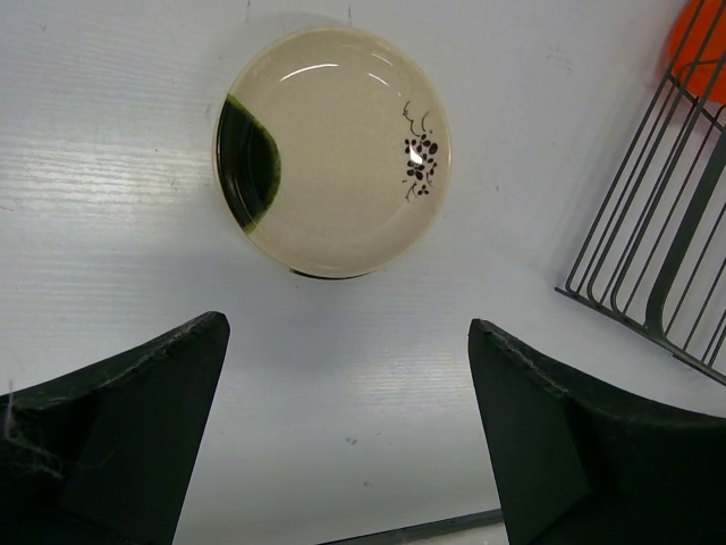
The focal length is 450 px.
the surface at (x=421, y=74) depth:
28.7 centimetres
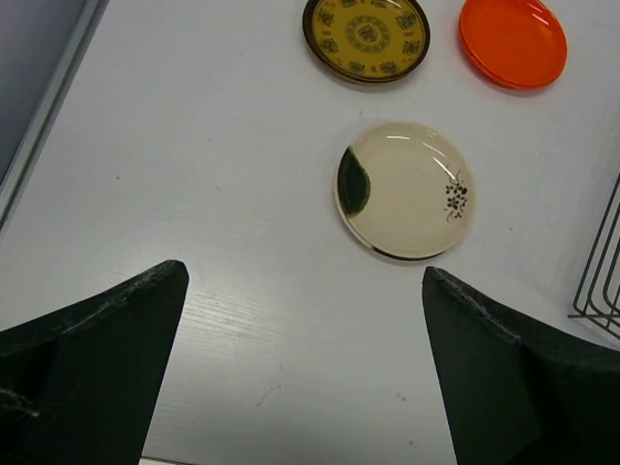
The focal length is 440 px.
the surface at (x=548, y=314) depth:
45.0 centimetres
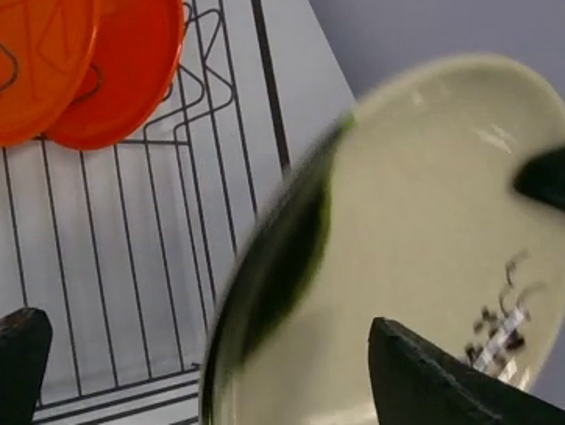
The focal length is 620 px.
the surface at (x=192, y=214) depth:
53.0 centimetres
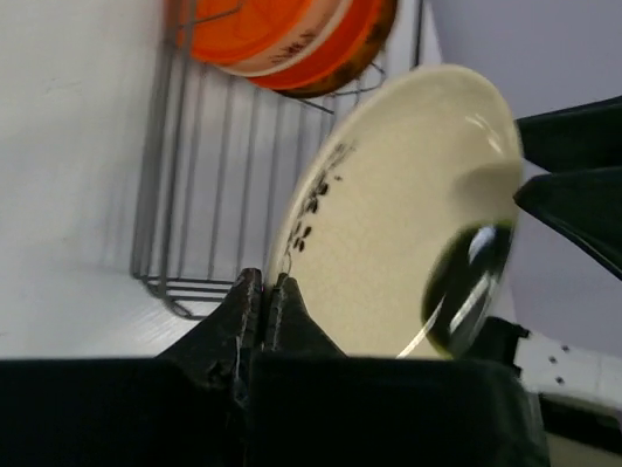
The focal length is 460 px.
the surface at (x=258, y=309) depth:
11.6 centimetres
